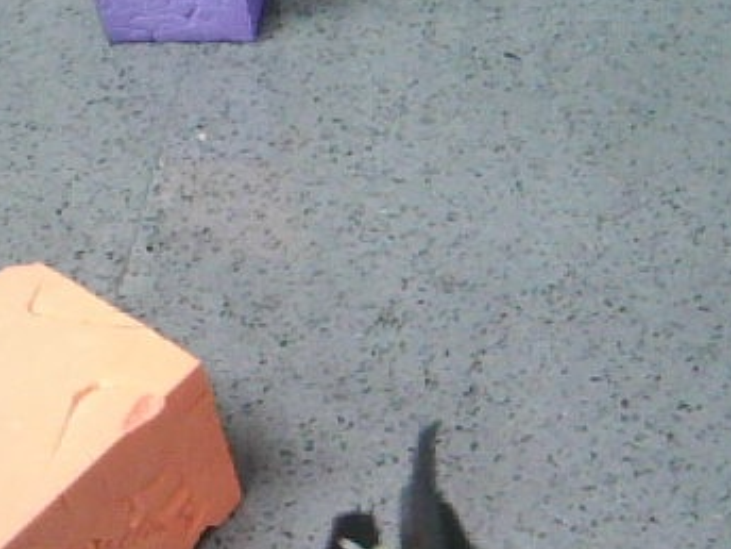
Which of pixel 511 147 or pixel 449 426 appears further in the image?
pixel 511 147

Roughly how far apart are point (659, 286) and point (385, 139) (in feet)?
0.360

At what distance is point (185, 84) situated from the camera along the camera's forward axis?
0.394 meters

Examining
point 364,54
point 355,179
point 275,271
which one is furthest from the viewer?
point 364,54

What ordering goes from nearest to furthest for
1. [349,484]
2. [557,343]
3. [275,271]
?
[349,484]
[557,343]
[275,271]

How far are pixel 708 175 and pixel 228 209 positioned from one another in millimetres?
158

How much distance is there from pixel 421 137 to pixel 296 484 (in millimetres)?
143

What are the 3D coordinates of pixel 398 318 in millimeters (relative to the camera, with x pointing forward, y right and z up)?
(309, 10, -13)

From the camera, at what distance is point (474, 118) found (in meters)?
0.370

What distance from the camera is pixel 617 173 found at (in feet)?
1.133

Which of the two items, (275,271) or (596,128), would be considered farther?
(596,128)

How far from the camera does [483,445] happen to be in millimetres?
277

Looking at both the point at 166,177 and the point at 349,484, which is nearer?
the point at 349,484

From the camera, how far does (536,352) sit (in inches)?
11.70

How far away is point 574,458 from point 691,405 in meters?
0.036

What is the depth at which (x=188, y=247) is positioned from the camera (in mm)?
336

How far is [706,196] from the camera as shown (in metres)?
0.335

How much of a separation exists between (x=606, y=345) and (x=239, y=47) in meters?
0.194

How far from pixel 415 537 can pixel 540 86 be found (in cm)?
29.8

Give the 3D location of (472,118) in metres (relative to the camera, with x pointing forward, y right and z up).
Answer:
(0.370, 0.038, 0.055)

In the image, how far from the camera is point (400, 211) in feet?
1.116

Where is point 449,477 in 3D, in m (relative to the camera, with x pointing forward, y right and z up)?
(0.272, 0.022, -0.053)

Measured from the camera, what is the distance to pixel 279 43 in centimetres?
40.8
